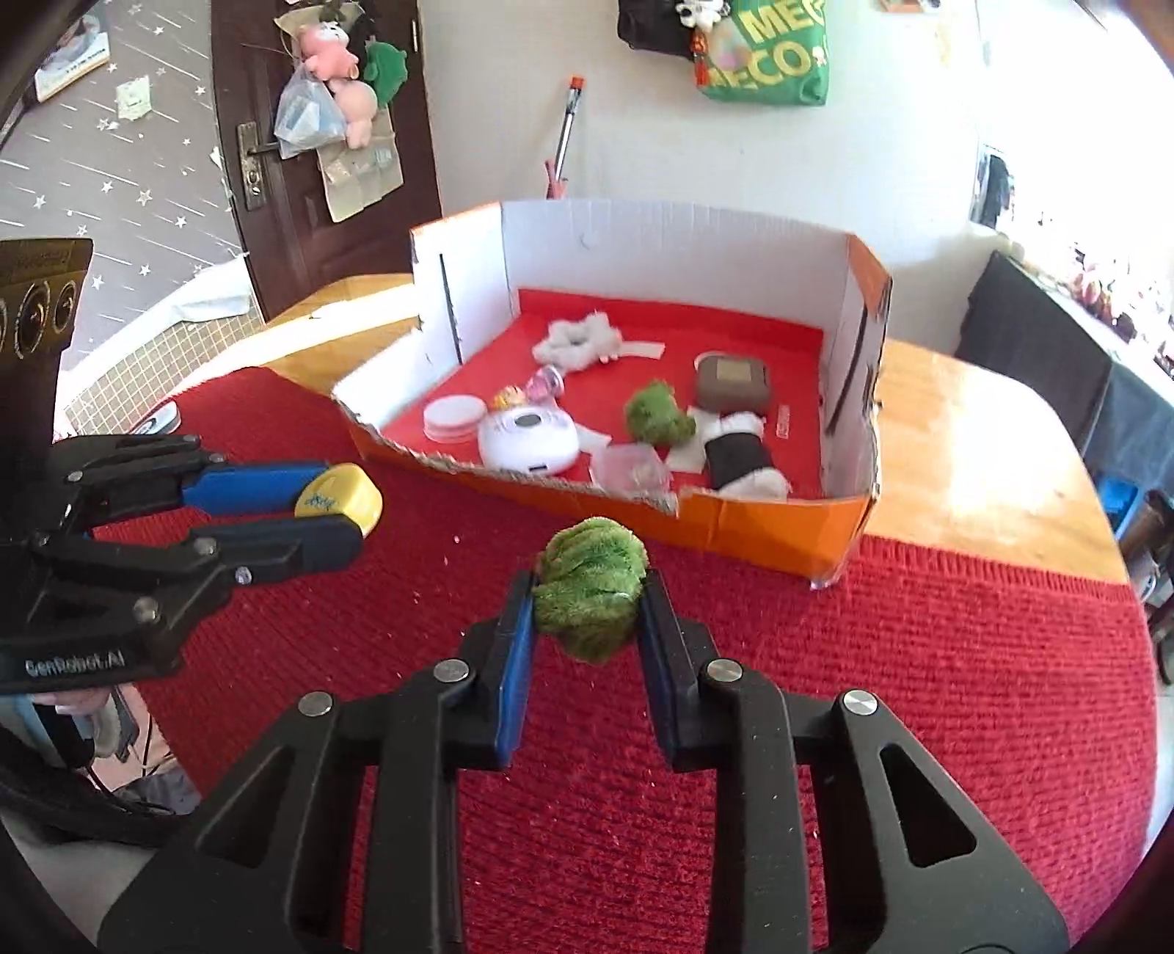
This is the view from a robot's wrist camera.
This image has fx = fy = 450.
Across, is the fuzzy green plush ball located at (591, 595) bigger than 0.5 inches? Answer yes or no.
yes
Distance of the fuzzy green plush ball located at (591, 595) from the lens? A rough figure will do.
around 4 inches
